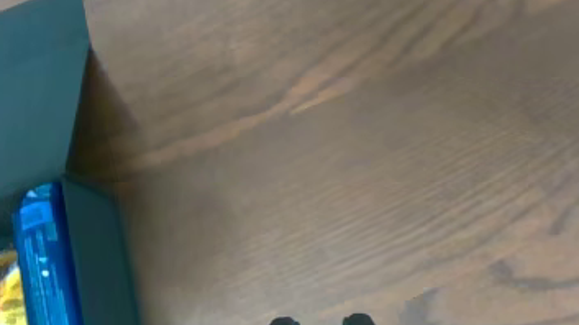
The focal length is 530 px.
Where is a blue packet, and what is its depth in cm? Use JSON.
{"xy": [40, 222], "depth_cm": 37.7}
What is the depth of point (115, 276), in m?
0.414
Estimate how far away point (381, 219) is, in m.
0.425
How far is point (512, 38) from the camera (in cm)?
45.7
